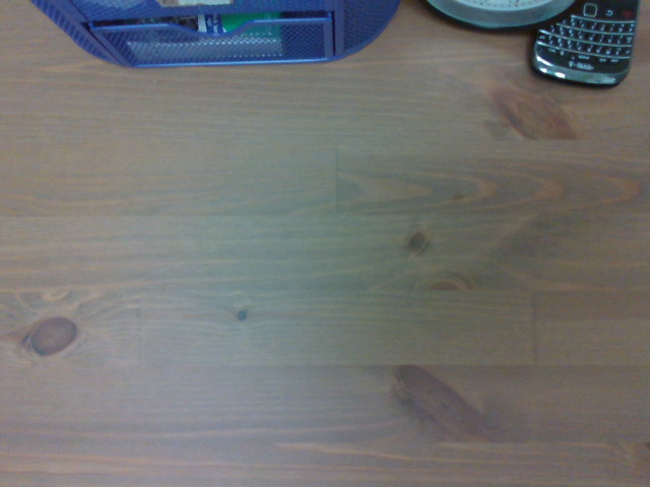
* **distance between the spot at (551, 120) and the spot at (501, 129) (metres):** 0.03
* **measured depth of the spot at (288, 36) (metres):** 0.34
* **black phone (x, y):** (583, 46)
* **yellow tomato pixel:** not found
